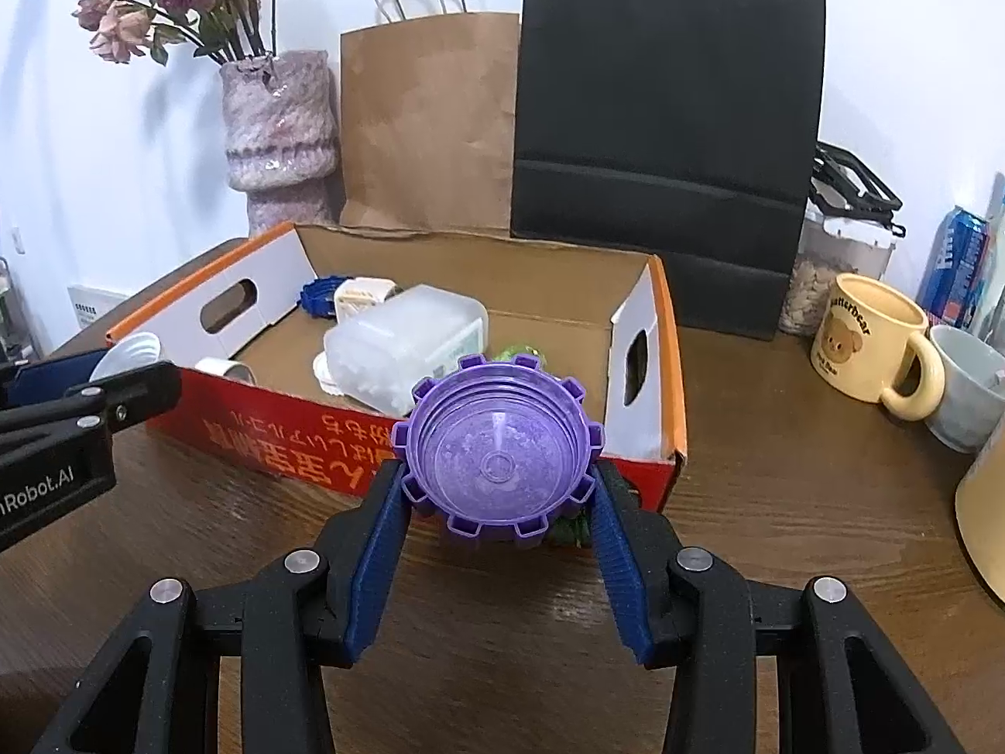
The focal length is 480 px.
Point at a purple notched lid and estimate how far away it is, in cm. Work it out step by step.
Position in the image: (500, 460)
Edge pixels: (392, 441), (600, 451)
Size in the image = sqrt((600 - 392)^2 + (451 - 441)^2) = 208 px
Real size: about 5.4 cm
Distance from the camera = focal length * real size / size in the image = 480 * 5.4 / 208 = 12.5 cm
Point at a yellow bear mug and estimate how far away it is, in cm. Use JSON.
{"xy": [872, 348], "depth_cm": 28.2}
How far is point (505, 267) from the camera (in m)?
0.379
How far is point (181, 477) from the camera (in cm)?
22.6
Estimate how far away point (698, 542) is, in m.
0.208
